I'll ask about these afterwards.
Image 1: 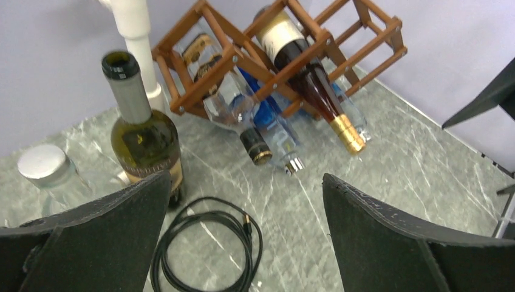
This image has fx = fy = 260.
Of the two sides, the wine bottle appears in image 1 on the left.
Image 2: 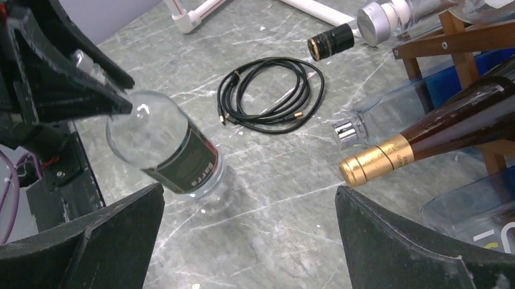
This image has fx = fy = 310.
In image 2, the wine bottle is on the left.
